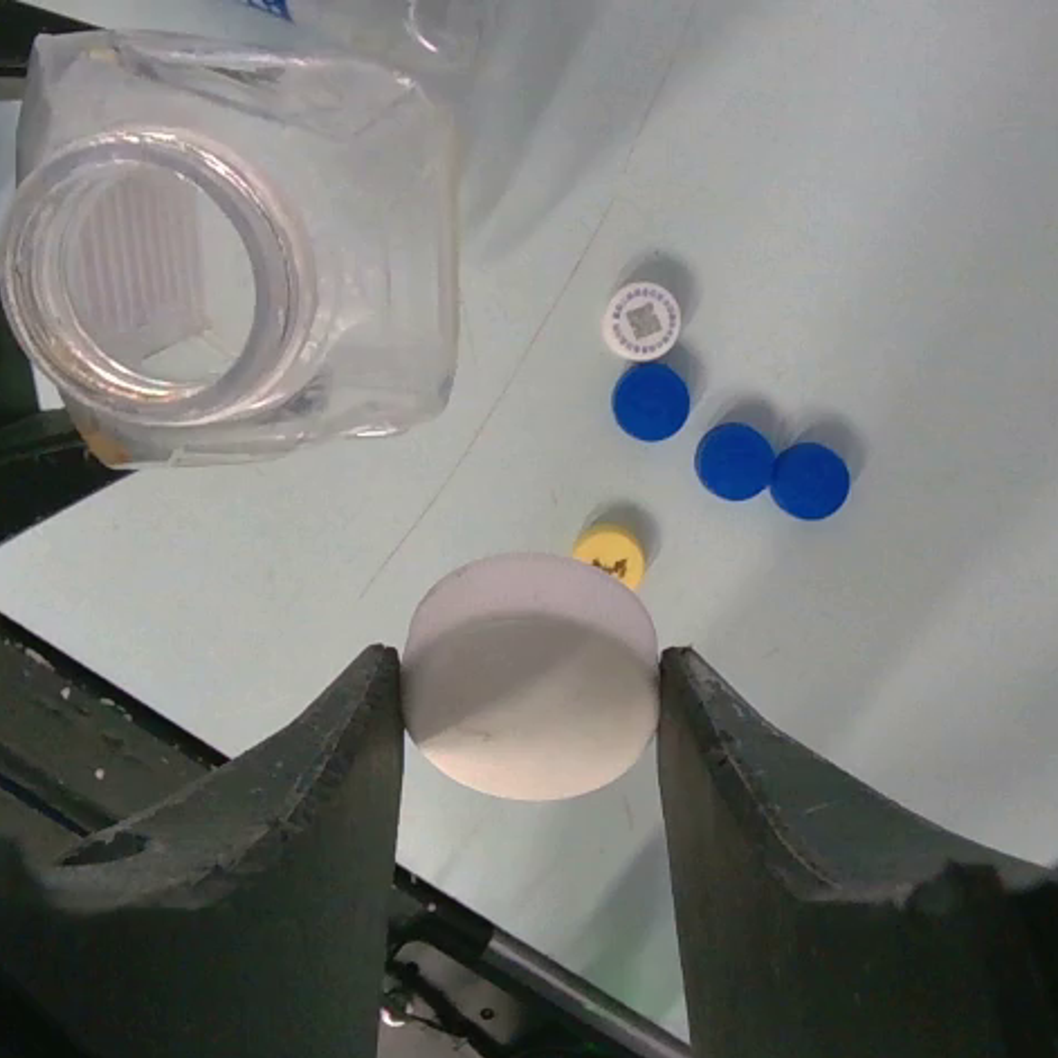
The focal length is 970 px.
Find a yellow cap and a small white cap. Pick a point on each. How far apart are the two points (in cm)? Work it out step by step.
Yellow cap: pixel (609, 537), depth ≈ 38.4 cm
Small white cap: pixel (643, 320), depth ≈ 36.5 cm
Offset across the image ≈ 8.3 cm
Depth offset = 38.4 - 36.5 = 1.9 cm
Total distance = √(offset across the image² + depth offset²) = √(8.3² + 1.9²) = 8.5 cm
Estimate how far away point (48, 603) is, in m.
0.406
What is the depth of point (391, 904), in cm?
11.3
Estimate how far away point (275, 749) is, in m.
0.099
